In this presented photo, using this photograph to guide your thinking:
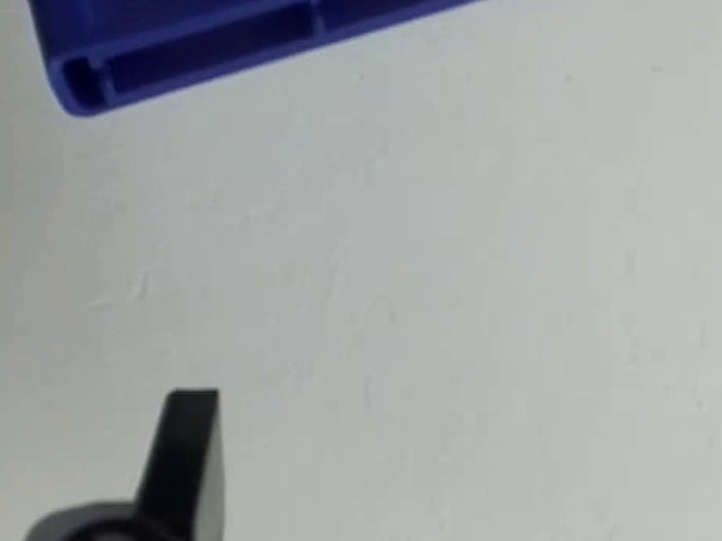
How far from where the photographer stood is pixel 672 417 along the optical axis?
36.9 cm

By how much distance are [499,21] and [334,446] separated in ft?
0.627

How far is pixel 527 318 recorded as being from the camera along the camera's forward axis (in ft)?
1.207

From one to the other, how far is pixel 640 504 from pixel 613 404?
0.106ft

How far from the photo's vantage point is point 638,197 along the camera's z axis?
41.4 centimetres

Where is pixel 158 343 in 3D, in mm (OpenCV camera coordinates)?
(-56, 20, 315)

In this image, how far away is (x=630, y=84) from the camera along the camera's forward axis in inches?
17.41

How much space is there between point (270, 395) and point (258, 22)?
15.3 centimetres

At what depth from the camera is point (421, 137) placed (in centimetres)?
39.0

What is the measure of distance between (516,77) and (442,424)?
0.484 feet

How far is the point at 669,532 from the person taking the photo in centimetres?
34.6

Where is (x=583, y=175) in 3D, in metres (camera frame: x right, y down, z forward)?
(0.079, -0.034, 0.409)

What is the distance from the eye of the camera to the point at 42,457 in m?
0.289

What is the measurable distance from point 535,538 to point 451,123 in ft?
0.481

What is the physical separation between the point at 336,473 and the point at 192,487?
0.627 feet

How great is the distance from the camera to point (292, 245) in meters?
0.346

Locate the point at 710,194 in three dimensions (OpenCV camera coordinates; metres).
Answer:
(0.129, -0.028, 0.429)

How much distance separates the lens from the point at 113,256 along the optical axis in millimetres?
323
